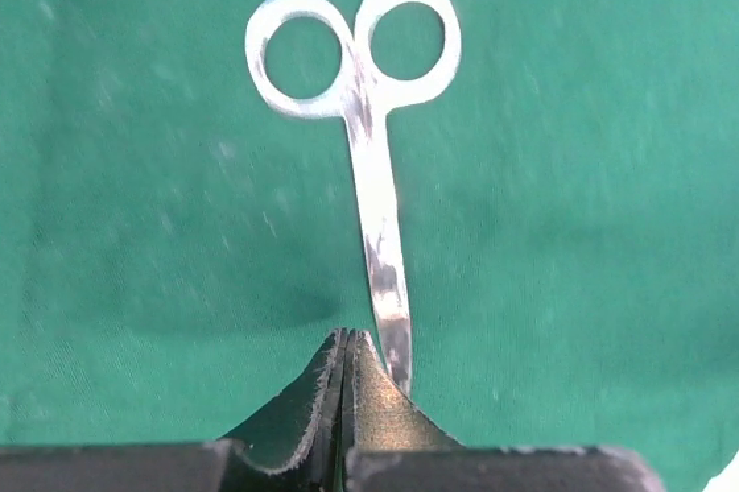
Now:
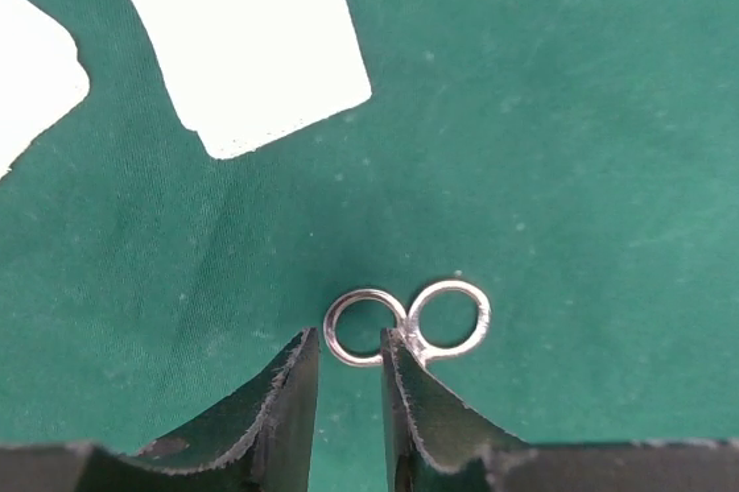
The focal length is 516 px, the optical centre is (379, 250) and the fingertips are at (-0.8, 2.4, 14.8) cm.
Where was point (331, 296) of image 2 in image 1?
[252, 1]
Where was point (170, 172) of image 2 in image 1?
out of view
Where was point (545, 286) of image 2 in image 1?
out of view
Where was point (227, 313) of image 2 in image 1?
[116, 39]
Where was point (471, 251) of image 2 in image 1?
out of view
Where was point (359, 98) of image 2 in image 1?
out of view
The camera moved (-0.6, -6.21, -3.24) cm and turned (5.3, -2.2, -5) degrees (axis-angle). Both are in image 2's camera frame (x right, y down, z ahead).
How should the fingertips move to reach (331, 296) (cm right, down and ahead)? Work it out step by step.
In image 1: (252, 1)
Lens distortion: small
Without the rotation = (252, 1) rotated by (-5.3, 2.2, 5) degrees = (296, 50)
Disparity in y = 50 - 296 = -246 px
Pixels from centre = 50 - 250 = -200 px
Depth = (focal length × move down - pixels from centre × move ahead) / disparity = (516 × (-6.21) - (-200) × (-3.24)) / (-246) = (-3204.36 - 648) / (-246) = -3852.36 / (-246) = 15.7 cm
Right of the camera = (x - centre x) × depth / focal length = (331 - 379) × 15.7 / 516 = -1.5 cm
Down from the camera = (y - centre y) × depth / focal length = (296 - 250) × 15.7 / 516 = 1.4 cm
Offset = (right, down, depth) - fingertips = (-1.5, 1.4, 15.7) - (-0.8, 2.4, 14.8) = (-0.7, -1.0, 0.9) cm
Would closing now pinch that exact spot? maybe
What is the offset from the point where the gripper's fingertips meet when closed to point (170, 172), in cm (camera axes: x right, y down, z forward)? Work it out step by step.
In image 1: out of view, so can't triangulate
Estimated depth ≈ 14.0 cm
Right of the camera = (x - centre x) × depth / focal length = (170 - 379) × 14.0 / 516 = -5.7 cm
Down from the camera = (y - centre y) × depth / focal length = (172 - 250) × 14.0 / 516 = -2.1 cm
Offset = (right, down, depth) - fingertips = (-5.7, -2.1, 14.0) - (-0.8, 2.4, 14.8) = (-4.9, -4.5, -0.8) cm
Would closing now pinch that exact spot? no
